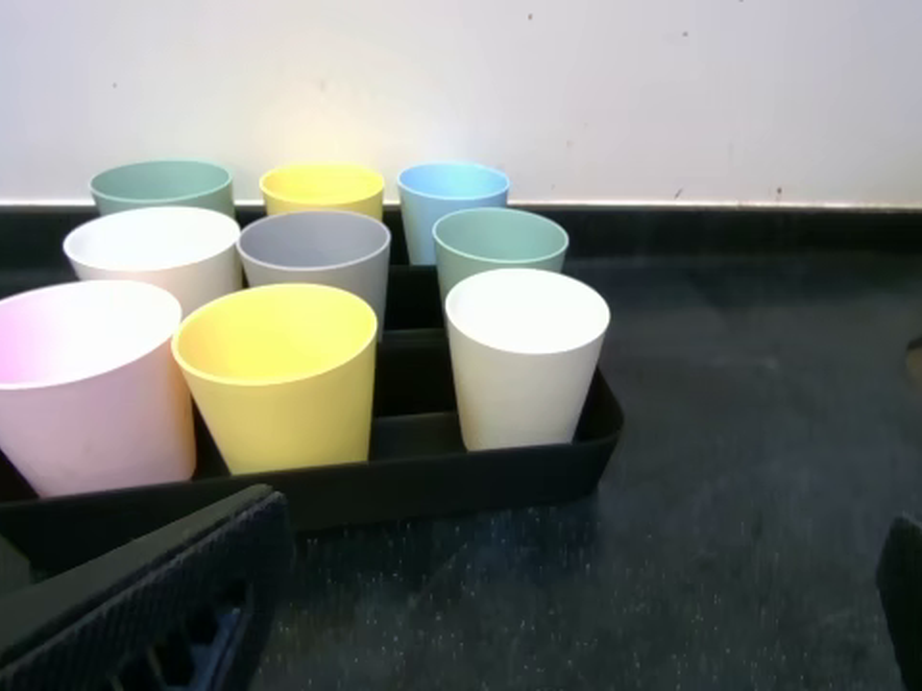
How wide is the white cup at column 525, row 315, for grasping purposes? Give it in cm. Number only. 6.5
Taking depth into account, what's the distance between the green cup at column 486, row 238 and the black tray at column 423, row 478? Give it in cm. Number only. 17.2
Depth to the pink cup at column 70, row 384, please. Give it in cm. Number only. 21.0
